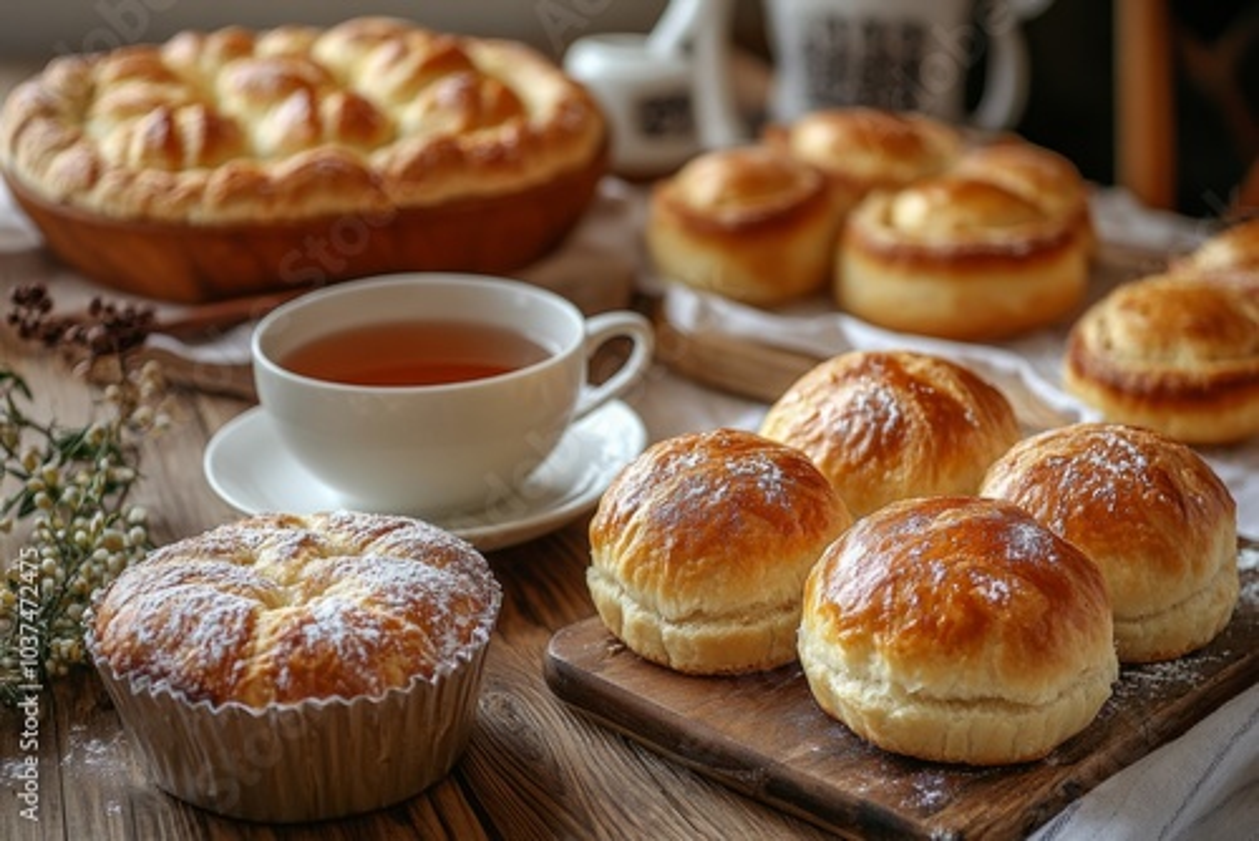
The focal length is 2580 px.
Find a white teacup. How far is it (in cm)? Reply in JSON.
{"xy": [434, 414], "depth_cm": 79.3}
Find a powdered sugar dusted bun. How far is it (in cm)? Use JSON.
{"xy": [298, 663], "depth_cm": 64.4}
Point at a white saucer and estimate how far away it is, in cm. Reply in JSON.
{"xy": [497, 527], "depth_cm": 79.4}
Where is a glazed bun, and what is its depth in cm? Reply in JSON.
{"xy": [958, 633], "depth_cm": 65.1}
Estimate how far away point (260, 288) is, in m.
0.98
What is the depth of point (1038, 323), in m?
1.00
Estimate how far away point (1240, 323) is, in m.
0.91
